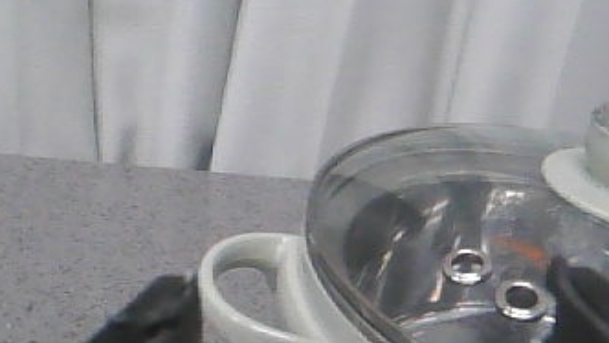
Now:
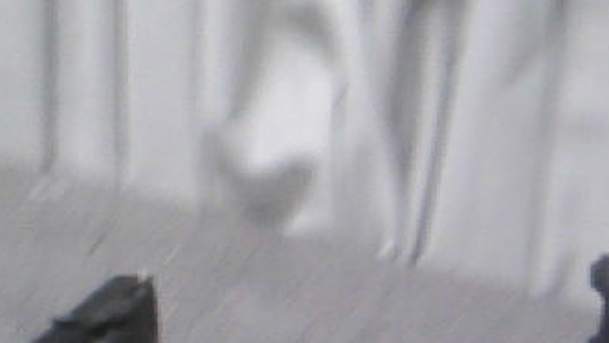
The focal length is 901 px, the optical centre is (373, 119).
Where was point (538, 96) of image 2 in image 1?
out of view
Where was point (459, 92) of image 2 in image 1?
out of view
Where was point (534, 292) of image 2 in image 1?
[105, 162]
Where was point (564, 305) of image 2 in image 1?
[127, 171]
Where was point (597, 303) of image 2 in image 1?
[158, 165]
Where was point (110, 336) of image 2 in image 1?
on the gripper
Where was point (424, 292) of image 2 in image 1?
out of view
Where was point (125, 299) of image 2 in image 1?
on the gripper
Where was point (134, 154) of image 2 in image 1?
out of view
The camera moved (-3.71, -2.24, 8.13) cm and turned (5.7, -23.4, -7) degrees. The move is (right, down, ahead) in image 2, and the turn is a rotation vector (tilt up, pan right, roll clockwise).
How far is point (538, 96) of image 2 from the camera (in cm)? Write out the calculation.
Match in image 1: out of view, so can't triangulate
Depth by eye: about 59.0 cm
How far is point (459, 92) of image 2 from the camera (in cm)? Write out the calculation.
Match in image 1: out of view, so can't triangulate
Depth by eye: about 59.0 cm
